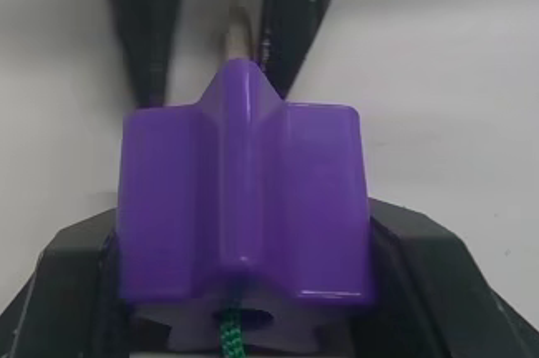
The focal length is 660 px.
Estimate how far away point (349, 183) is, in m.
0.083
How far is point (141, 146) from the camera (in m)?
0.087
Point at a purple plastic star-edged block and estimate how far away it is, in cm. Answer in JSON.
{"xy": [244, 189], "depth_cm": 7.7}
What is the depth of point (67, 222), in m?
0.107
